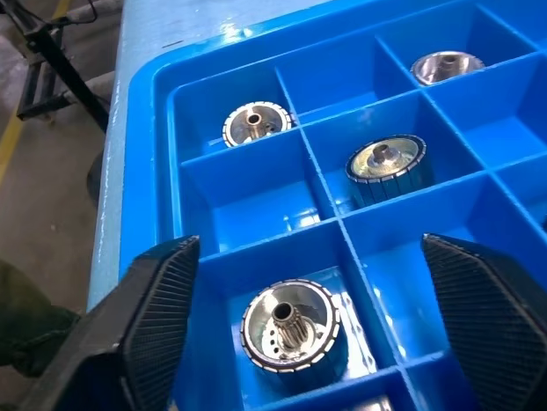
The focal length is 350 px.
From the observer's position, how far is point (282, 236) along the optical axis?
12.3 centimetres

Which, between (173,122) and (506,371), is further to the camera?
(173,122)

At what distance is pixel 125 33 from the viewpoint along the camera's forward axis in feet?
1.093

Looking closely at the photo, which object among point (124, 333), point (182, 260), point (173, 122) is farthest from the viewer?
point (173, 122)

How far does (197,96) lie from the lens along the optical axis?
185 millimetres

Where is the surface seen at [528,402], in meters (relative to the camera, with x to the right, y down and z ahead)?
(0.046, 0.035, 0.061)

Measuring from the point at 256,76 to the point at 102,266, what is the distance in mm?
126

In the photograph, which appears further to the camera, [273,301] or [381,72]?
[381,72]

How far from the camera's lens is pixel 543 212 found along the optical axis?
0.484 feet

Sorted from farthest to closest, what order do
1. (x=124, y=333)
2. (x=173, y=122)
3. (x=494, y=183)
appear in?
(x=173, y=122) → (x=494, y=183) → (x=124, y=333)

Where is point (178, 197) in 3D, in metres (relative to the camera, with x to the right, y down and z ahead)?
(-0.038, -0.003, 0.138)

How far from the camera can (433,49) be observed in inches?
7.64

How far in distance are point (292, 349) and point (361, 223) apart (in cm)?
5.1

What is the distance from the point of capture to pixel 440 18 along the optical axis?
0.182 meters

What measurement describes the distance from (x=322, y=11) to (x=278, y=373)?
165 mm

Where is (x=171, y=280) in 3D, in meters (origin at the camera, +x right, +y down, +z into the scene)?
(-0.023, 0.017, 0.079)

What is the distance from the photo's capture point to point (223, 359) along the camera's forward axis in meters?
0.126

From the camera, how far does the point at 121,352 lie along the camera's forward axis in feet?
0.191

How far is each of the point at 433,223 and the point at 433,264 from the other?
5.0 cm

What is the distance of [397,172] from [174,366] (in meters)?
0.111

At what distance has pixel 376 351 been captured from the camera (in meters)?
0.119

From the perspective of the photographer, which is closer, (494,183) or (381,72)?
(494,183)

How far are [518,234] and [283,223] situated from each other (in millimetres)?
94
